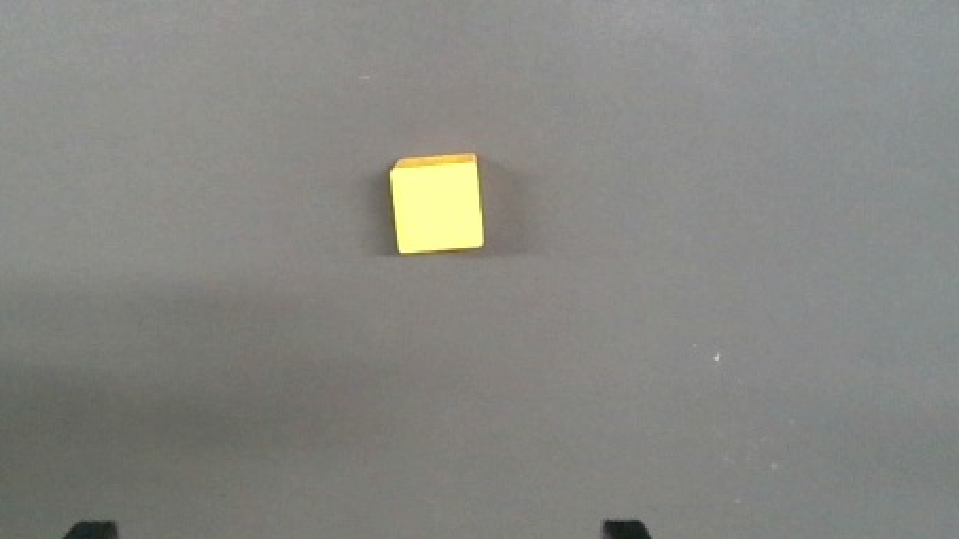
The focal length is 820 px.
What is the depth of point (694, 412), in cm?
54.3
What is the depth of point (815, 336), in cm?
52.7
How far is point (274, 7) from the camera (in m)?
0.503
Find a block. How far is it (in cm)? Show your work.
Pixel: (438, 192)
Edge pixels: (432, 155), (441, 250)
Size in pixels = sqrt((441 - 432)^2 + (250 - 155)^2) = 95 px
Real size: about 5.6 cm
Depth = focal length * real size / size in pixels = 820 * 5.6 / 95 = 48.3 cm
